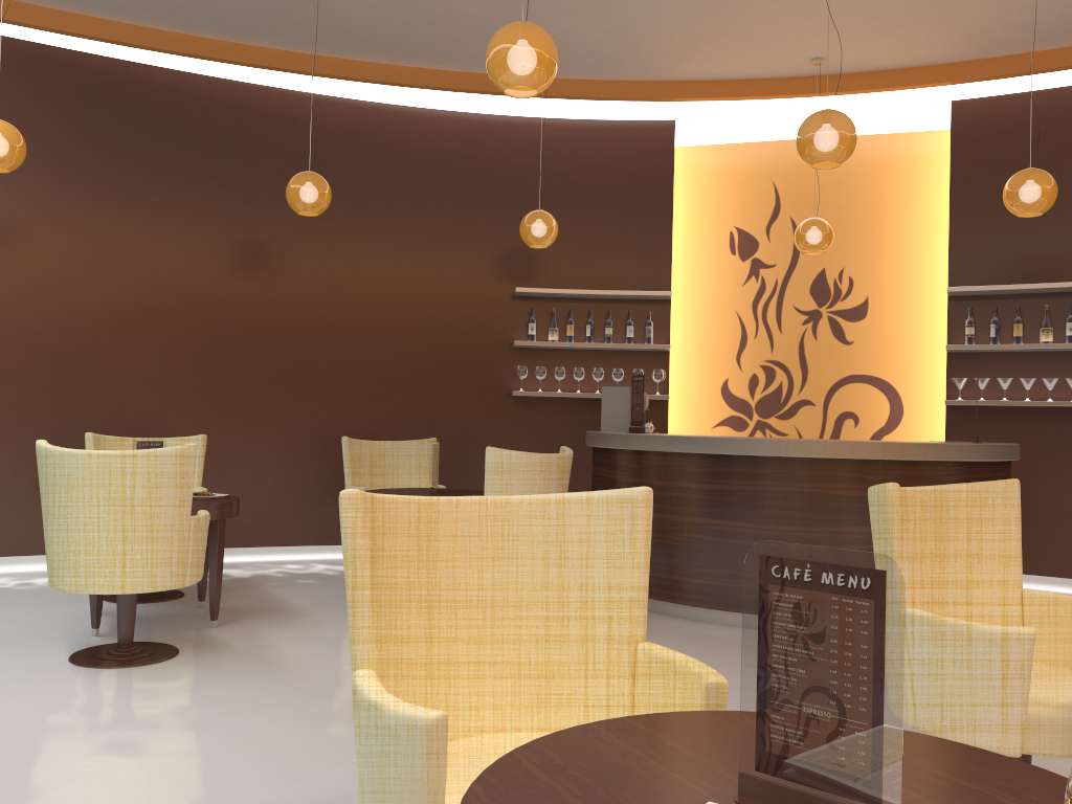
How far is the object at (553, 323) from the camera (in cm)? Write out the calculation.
Edges: (554, 307), (554, 342)
Actual size ~ 29.5 cm
Apparent size = 342 - 307 = 35 px
Focal length ~ 930 px
Depth = focal length * actual size / apparent size = 930 * 29.5 / 35 = 783.9 cm
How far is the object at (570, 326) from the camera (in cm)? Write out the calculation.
Edges: (570, 309), (570, 343)
Actual size ~ 29.1 cm
Apparent size = 343 - 309 = 34 px
Depth = focal length * actual size / apparent size = 930 * 29.1 / 34 = 796.0 cm
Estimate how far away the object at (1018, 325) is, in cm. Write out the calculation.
Edges: (1018, 307), (1018, 344)
Actual size ~ 28.1 cm
Apparent size = 344 - 307 = 37 px
Depth = focal length * actual size / apparent size = 930 * 28.1 / 37 = 706.3 cm
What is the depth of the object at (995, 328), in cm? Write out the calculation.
Edges: (995, 307), (994, 345)
Actual size ~ 28.9 cm
Apparent size = sqrt((995 - 994)**2 + (345 - 307)**2) = 38 px
Depth = focal length * actual size / apparent size = 930 * 28.9 / 38 = 707.3 cm
